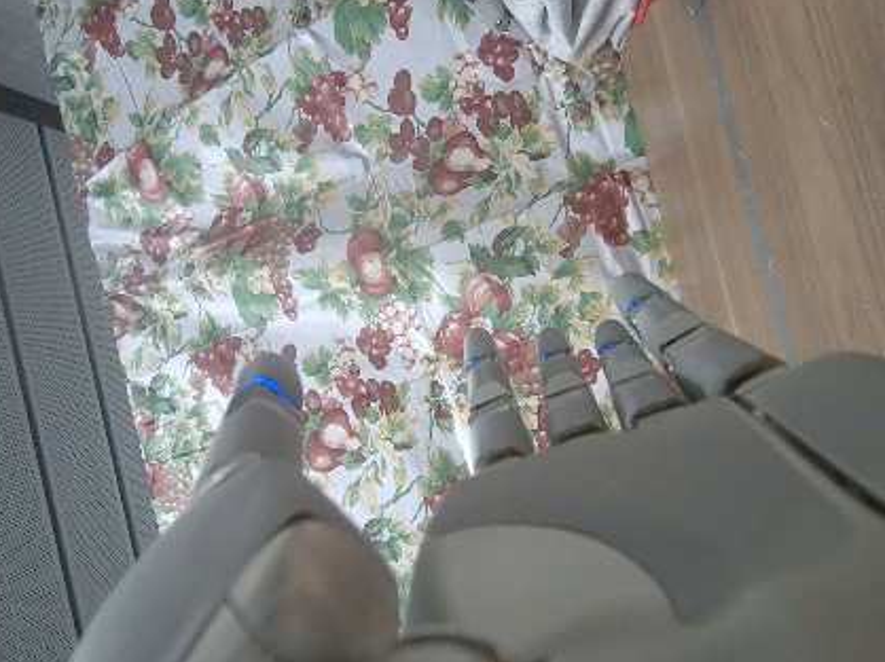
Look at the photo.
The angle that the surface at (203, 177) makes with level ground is 89 degrees.
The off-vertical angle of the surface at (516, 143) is 1 degree.
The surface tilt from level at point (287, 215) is 85 degrees.
